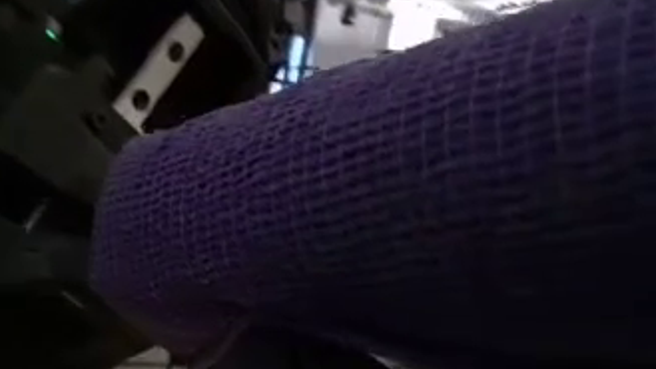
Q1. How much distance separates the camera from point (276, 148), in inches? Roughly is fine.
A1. 4

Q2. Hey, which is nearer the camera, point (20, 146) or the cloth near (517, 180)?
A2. cloth near (517, 180)

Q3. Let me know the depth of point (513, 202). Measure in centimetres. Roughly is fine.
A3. 7

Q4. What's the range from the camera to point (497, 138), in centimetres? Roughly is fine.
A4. 7

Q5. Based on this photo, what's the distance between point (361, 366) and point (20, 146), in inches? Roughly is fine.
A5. 5

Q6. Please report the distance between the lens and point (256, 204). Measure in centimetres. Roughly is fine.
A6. 9

